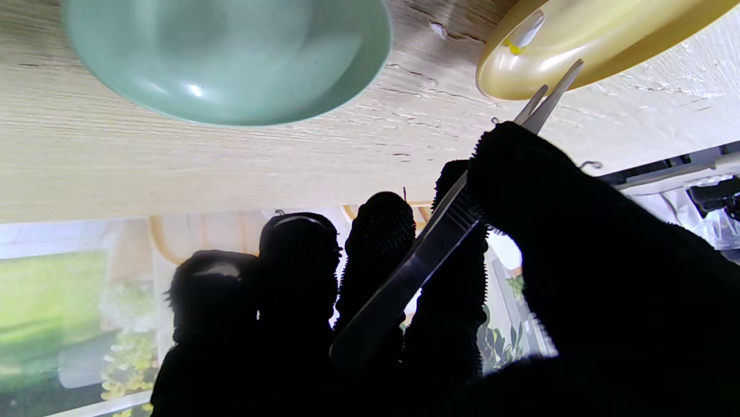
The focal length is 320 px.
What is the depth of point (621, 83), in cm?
22.2
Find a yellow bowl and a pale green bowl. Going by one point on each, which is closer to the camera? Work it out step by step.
Yellow bowl: at (573, 47), depth ≈ 15.6 cm
Pale green bowl: at (226, 58), depth ≈ 12.4 cm
Compare the depths: 12.4 < 15.6
Closer: pale green bowl
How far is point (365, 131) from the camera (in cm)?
23.4
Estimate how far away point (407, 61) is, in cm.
15.6
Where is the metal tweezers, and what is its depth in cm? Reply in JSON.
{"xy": [444, 226], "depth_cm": 9.0}
